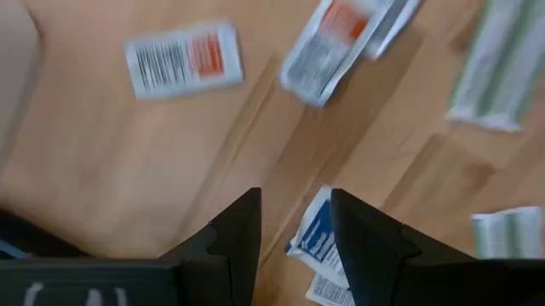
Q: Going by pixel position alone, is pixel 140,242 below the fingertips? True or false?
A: True.
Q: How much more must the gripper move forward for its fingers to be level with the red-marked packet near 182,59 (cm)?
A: It's 7.3 cm.
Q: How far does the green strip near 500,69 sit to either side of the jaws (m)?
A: Close to 0.117 m to the right.
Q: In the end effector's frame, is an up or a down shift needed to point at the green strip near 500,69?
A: In the tool frame, the vertical direction toward the green strip near 500,69 is up.
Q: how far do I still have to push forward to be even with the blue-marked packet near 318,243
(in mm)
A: The blue-marked packet near 318,243: 53 mm.
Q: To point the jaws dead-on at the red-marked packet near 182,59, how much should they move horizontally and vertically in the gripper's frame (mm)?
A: The in-plane displacement from the gripper axis to the red-marked packet near 182,59 amounts to 64 mm to the left and 54 mm up.
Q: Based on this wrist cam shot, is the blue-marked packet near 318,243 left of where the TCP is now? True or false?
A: False
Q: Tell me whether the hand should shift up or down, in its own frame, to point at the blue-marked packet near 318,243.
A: For pointing at the blue-marked packet near 318,243, the required vertical shift in the gripper's own frame is down.
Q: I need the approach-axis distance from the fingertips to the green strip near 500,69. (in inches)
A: Close to 2.6 in.
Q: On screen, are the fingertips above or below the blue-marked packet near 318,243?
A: The fingertips appear above the blue-marked packet near 318,243 in the picture.
